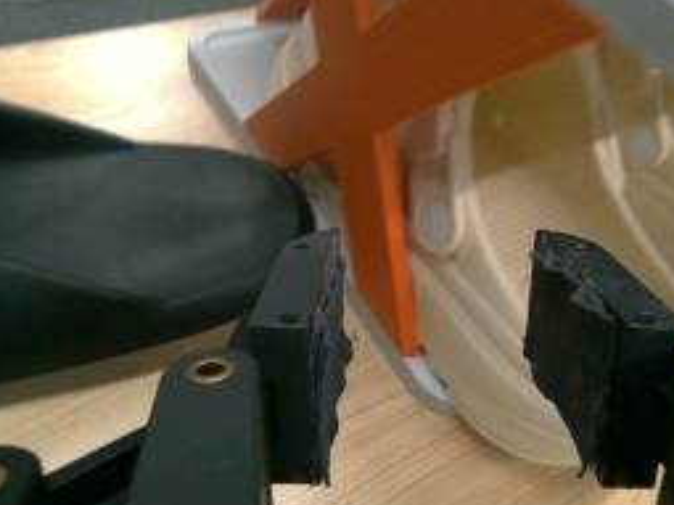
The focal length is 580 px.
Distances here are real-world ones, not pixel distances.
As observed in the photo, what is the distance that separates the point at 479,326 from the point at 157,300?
11.5 centimetres

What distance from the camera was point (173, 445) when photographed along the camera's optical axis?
0.06 metres

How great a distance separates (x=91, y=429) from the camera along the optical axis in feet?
0.67

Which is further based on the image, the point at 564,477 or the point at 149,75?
the point at 149,75

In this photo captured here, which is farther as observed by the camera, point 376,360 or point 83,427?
point 376,360

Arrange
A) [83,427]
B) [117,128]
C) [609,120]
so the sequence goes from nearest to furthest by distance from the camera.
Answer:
[83,427], [609,120], [117,128]

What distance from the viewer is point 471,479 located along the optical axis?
0.701 feet

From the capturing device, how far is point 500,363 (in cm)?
18.9

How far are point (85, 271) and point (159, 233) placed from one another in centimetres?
3.0

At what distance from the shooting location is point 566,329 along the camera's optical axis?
0.09m

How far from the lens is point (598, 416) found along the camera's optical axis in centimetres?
7.8

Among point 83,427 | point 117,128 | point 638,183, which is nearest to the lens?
point 83,427

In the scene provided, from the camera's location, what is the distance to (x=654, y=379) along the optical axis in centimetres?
7.4

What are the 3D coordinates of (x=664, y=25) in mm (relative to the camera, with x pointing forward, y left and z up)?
(101, -60, 42)

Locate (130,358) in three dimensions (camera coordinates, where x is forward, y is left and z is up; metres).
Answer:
(0.222, 0.078, -0.040)

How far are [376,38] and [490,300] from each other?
92 mm

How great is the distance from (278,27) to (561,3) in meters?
0.26

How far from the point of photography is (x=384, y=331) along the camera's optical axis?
23.6 cm

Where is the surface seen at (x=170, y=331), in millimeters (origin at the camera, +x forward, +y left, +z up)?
(218, 61, -30)

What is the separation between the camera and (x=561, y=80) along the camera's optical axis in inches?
9.27

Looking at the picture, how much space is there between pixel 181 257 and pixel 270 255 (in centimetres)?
3.4

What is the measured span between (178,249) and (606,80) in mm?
194

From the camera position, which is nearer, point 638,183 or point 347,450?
point 347,450
